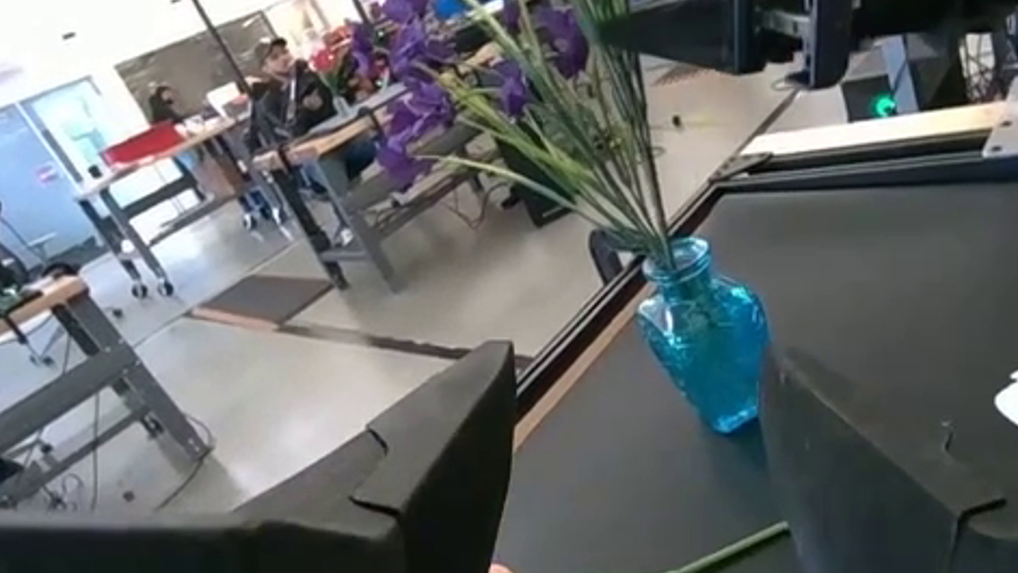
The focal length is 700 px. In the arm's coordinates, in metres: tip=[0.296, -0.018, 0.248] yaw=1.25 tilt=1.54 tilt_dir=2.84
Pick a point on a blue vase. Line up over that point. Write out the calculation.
Blue vase: pixel (703, 325)
Where the gripper would land: below the image
Gap right in the image ~ 0.006 m
Gap up in the image ~ 0.314 m
Image right, in the arm's axes = (cos(yaw), sin(yaw)) = (cos(1.25), sin(1.25)) = (0.315, 0.949)
Image up, in the arm's axes = (-sin(yaw), cos(yaw)) = (-0.949, 0.315)
Move = gap right * image right + gap up * image up = 0.006 * (0.315, 0.949) + 0.314 * (-0.949, 0.315) = (-0.296, 0.105) m
New position = tip + move = (0.296, -0.018) + (-0.296, 0.105) = (0.000, 0.087) m
Length of the move = sqrt((-0.296)**2 + 0.105**2) = 0.314 m
Lined up already (within 0.02 m)? 0.314 >= 0.02, so no
